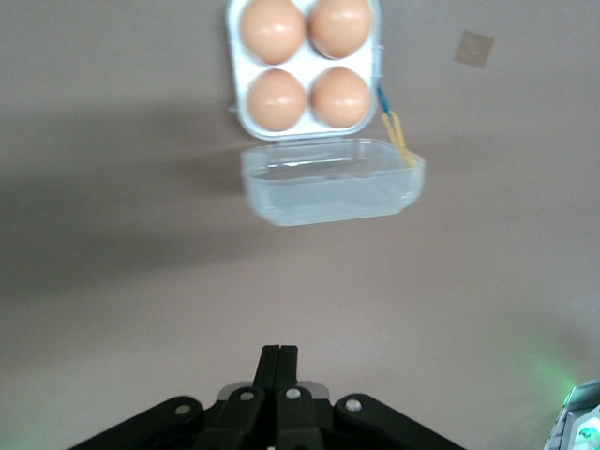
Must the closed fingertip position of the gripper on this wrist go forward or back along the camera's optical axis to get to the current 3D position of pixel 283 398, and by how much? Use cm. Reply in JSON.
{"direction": "back", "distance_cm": 4.9}

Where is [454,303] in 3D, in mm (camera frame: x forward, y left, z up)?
(431, -180, -88)

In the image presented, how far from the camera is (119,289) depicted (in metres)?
0.35

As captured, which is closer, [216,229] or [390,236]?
[216,229]

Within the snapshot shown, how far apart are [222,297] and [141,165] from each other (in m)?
0.15

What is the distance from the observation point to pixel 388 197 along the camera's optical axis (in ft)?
0.68

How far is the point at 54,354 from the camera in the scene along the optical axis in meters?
0.37

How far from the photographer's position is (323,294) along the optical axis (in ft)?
1.28

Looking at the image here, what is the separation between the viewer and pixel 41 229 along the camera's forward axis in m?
0.31

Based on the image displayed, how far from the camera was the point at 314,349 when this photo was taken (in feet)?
1.40

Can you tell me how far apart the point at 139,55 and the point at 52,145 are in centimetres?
9.8

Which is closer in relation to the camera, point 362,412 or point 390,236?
point 362,412

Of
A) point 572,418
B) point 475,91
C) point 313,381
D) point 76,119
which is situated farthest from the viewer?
point 572,418

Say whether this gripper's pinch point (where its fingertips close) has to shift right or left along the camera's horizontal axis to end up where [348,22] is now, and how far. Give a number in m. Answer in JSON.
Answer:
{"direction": "right", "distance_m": 0.039}

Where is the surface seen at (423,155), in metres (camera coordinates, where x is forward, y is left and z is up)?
(0.336, -0.112, 0.069)

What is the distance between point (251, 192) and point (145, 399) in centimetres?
34.7

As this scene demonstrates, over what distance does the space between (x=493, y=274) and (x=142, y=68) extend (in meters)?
0.41

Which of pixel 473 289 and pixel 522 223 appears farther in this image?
pixel 473 289

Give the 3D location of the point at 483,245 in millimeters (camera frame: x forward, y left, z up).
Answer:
(398, -198, -18)

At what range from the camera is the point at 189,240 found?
335 millimetres

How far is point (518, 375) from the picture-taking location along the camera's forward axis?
519 millimetres

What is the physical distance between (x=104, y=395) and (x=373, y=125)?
40.5 cm

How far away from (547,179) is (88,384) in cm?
53.5

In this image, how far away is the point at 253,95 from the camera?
0.809 feet

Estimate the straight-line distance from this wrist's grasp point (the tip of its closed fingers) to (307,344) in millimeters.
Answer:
266

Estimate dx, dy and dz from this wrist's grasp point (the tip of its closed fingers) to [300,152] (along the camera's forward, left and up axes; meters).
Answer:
(0.112, -0.008, 0.120)

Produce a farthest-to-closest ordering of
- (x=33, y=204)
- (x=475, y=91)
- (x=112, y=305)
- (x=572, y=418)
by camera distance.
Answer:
(x=572, y=418) > (x=112, y=305) > (x=475, y=91) > (x=33, y=204)
